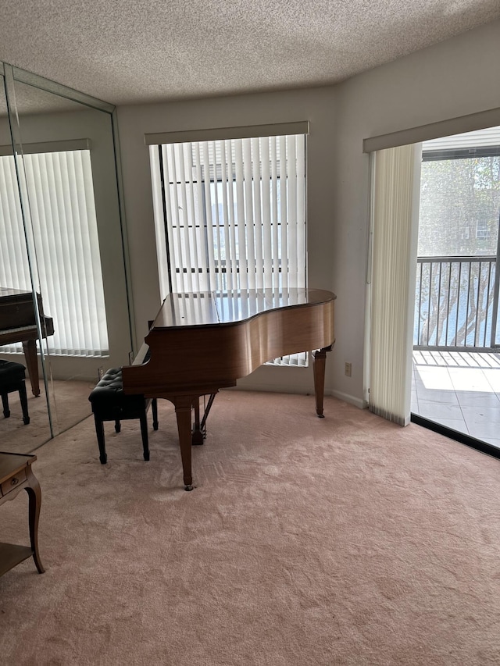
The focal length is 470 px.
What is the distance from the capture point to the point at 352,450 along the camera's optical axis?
3.09 m

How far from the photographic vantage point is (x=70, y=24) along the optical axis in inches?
91.2

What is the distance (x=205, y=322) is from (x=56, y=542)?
1.30 metres

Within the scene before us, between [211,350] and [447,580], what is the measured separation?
4.88 ft

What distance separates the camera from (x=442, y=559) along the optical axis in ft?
6.86

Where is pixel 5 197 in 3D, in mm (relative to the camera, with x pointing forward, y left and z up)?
(2961, 1534, 847)

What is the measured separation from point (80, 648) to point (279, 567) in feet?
2.74

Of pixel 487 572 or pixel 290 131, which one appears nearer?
pixel 487 572

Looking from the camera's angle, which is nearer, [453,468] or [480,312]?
[453,468]

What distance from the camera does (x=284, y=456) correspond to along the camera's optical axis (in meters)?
3.05

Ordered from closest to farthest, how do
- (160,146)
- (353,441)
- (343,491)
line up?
1. (343,491)
2. (353,441)
3. (160,146)

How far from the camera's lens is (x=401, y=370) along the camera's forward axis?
3.40 m

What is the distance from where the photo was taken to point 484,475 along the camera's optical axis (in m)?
2.77

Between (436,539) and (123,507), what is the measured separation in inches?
63.0

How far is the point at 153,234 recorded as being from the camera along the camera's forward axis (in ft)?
13.4

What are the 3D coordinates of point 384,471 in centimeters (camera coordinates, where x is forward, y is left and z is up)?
(283, -81, -83)

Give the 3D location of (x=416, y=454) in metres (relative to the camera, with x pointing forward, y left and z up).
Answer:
(3.02, -1.06, -0.77)

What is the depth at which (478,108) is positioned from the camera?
8.50 feet

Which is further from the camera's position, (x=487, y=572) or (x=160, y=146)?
(x=160, y=146)

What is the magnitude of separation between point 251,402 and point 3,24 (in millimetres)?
2957

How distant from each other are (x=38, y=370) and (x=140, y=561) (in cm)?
166

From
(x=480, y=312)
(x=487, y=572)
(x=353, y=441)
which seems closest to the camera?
(x=487, y=572)

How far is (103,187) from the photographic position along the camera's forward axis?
380 cm
